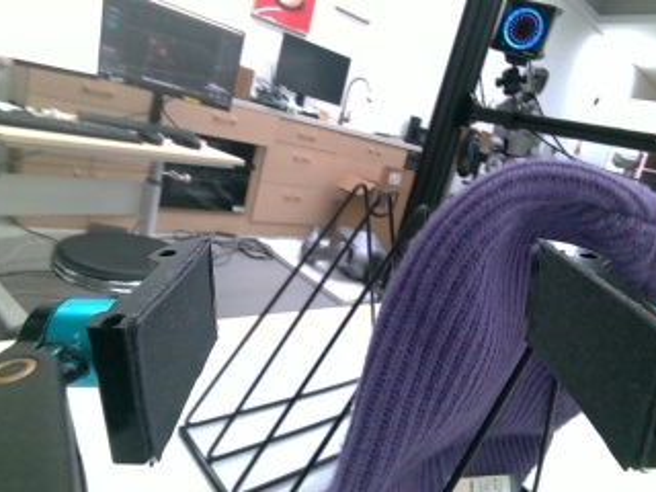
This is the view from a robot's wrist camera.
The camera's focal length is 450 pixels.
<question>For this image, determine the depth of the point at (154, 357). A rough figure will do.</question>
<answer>approx. 0.07 meters</answer>
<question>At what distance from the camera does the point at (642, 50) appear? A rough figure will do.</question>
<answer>approx. 4.78 meters</answer>
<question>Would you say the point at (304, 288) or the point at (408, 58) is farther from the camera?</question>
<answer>the point at (408, 58)</answer>
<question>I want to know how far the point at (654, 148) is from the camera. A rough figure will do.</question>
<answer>approx. 0.96 meters</answer>
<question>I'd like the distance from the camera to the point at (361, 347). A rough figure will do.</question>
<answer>approx. 0.47 meters</answer>
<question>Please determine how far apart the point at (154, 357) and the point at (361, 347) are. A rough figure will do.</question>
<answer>approx. 0.41 meters</answer>
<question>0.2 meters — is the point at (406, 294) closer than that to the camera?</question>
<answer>yes</answer>
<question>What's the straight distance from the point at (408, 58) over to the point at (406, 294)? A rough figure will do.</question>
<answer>approx. 4.16 meters</answer>
